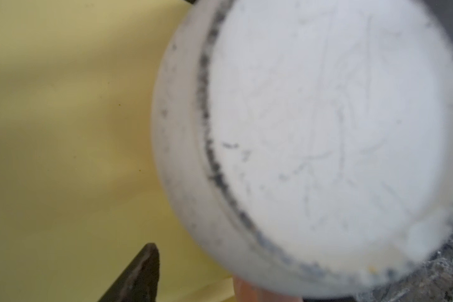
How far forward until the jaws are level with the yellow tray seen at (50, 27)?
73 millimeters
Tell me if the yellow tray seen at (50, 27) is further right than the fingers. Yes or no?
no
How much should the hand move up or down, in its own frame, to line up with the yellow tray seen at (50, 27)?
up by 86 millimeters
